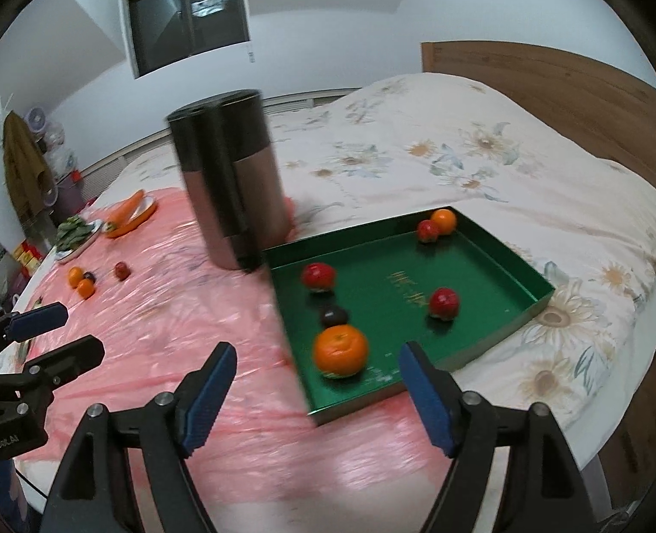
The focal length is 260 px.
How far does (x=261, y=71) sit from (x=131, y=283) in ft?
6.19

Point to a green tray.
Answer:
(514, 261)

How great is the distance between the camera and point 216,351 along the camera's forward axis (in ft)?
0.33

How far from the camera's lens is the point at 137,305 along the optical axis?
0.30 m

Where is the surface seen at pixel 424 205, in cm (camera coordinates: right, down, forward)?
(16.9, -10.7, 43.0)

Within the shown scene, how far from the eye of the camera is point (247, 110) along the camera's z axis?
255 mm

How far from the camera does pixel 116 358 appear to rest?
224 mm

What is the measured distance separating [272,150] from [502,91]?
1.22 m

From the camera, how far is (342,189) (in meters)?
0.49

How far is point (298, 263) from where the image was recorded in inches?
13.57

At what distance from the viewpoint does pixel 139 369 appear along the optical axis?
0.21 m

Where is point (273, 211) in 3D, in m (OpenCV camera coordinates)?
(-0.075, -0.077, 0.357)

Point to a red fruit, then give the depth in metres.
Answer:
(121, 270), 0.349 metres

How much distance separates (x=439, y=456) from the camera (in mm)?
138

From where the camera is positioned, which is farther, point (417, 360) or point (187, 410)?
point (417, 360)

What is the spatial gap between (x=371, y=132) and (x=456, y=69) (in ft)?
3.23

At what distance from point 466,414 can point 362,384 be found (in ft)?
0.50

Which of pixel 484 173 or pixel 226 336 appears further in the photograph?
pixel 484 173

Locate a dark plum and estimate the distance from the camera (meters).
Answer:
[334, 315], 0.243 meters

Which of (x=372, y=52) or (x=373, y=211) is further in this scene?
(x=372, y=52)

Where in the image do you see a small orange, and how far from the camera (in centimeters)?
[443,220], 35.4 centimeters
